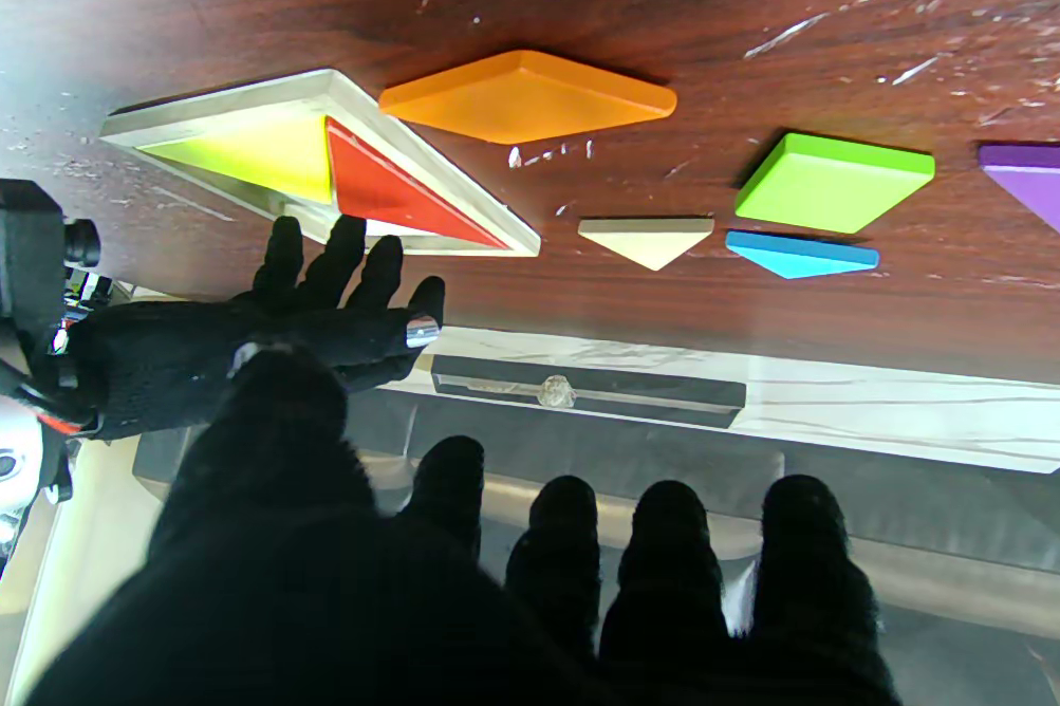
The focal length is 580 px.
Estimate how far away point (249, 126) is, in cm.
22.3
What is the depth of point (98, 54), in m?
0.210
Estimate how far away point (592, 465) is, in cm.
63.3
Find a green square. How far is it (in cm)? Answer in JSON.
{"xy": [832, 180], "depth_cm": 19.3}
